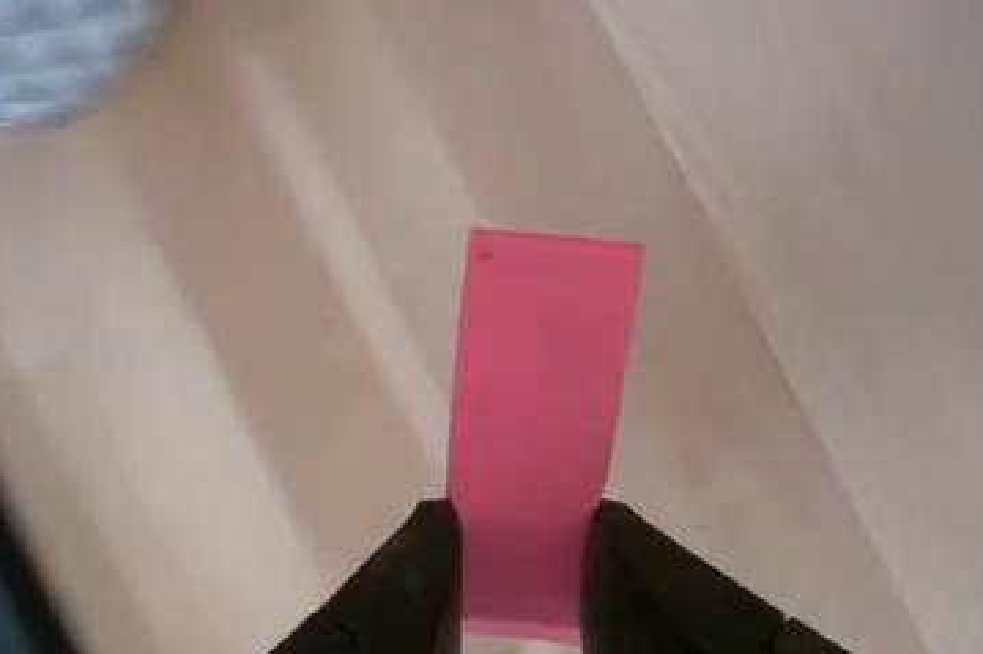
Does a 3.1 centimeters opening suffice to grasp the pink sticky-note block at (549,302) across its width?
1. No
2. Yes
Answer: 2. Yes
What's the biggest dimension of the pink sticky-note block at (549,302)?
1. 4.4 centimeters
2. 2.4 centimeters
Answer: 1. 4.4 centimeters
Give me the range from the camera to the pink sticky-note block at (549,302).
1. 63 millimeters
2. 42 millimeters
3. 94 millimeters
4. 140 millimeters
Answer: 3. 94 millimeters
